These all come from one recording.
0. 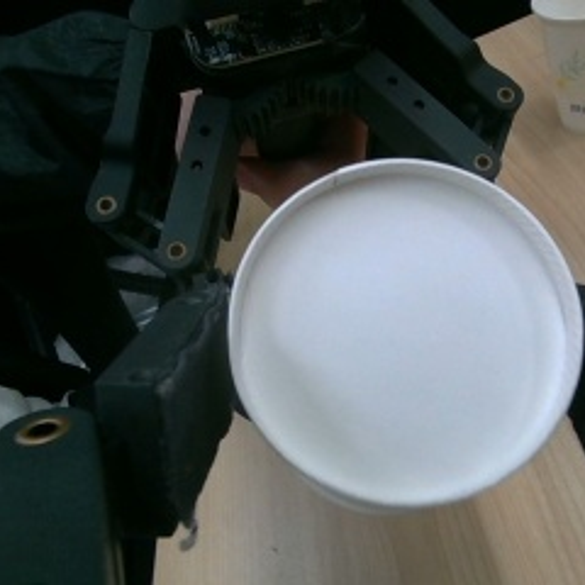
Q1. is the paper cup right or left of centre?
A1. Right

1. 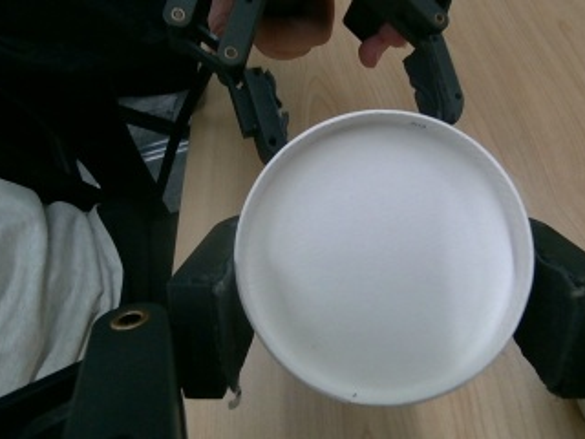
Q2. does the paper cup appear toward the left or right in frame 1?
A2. Right

